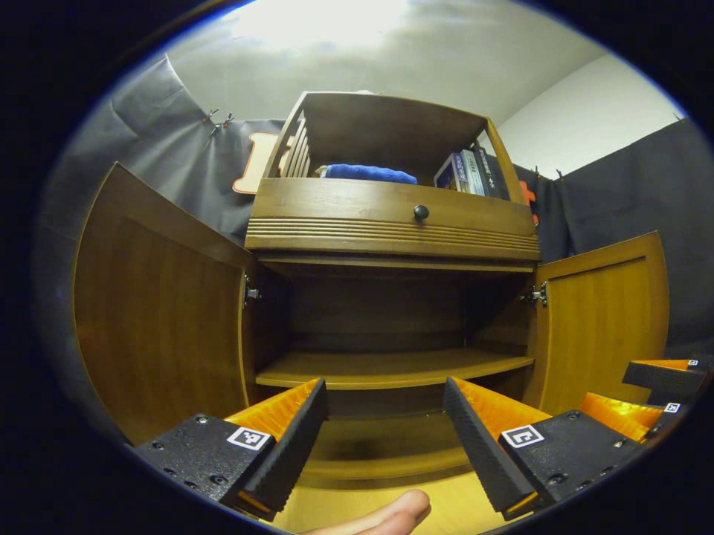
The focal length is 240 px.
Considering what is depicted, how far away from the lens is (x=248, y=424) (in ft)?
0.252

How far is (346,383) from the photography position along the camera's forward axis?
1.101ft

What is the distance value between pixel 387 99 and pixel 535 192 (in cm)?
94.7

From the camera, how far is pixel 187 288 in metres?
0.192

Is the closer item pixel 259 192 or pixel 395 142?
pixel 259 192

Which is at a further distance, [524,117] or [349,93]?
[524,117]

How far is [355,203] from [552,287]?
1.289 feet

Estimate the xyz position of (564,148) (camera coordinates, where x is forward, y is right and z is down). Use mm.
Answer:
(938, 1366, -946)

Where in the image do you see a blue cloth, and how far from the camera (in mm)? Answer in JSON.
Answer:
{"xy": [366, 172], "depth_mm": 409}

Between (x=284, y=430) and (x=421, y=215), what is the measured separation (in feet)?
1.151

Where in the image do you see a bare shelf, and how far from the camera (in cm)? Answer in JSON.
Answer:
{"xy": [393, 368], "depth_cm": 43.0}

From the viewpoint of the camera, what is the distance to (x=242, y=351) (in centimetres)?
29.5

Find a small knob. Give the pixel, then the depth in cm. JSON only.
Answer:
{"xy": [422, 212], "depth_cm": 35.1}

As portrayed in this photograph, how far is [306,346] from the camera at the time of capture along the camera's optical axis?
2.128 feet

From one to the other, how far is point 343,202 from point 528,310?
1.414 feet

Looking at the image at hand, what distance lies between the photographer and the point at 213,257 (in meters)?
0.240

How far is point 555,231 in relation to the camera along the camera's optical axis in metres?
0.888

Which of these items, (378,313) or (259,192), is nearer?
(259,192)

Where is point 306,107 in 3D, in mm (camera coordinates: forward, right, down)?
(535, -165, -528)

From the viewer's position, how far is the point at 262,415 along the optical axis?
8.8 centimetres
